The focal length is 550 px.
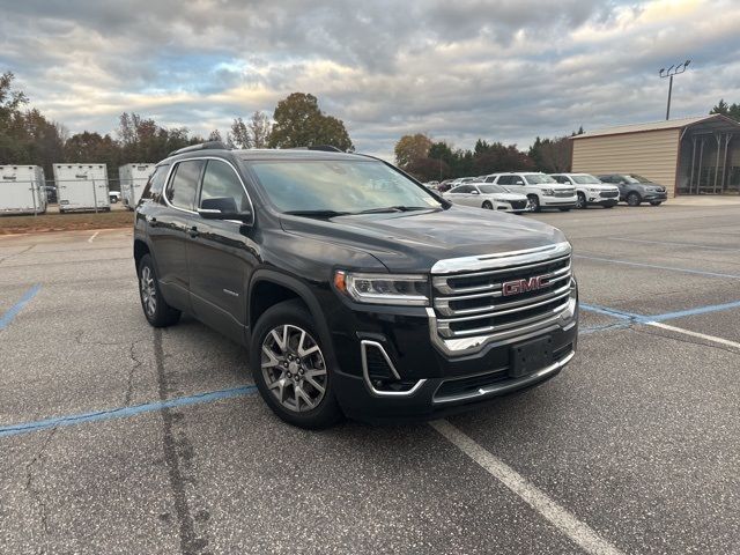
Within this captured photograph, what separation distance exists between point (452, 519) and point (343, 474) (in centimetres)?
66

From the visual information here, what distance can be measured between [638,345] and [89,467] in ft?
14.8

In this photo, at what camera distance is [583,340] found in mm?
5180

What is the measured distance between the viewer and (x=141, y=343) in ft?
17.5

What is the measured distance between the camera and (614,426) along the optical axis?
347cm

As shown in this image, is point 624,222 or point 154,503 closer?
point 154,503

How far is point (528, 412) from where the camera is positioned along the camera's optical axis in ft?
12.0

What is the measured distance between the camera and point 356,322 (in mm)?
2871

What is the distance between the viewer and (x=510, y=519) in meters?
2.57

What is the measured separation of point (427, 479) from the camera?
2.93 m

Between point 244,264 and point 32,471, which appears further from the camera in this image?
point 244,264

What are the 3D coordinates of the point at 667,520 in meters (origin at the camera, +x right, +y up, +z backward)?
(1.38, -1.13, -2.54)

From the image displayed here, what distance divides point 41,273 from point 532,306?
9.69 metres

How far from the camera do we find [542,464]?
3.04 meters

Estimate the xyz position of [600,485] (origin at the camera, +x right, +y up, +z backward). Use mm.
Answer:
(1196, -1077, -2840)

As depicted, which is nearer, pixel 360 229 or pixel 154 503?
pixel 154 503

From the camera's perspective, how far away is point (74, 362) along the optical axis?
480 centimetres

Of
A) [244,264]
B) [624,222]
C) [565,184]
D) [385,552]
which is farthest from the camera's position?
[565,184]

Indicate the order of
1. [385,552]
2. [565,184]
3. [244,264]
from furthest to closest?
[565,184] > [244,264] > [385,552]

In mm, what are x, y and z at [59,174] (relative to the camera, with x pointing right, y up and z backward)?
(-16471, 5490, -29047)

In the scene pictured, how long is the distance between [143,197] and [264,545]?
4.72 metres

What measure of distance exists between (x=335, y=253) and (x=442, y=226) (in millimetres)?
801

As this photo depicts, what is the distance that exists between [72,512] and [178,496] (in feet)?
1.61
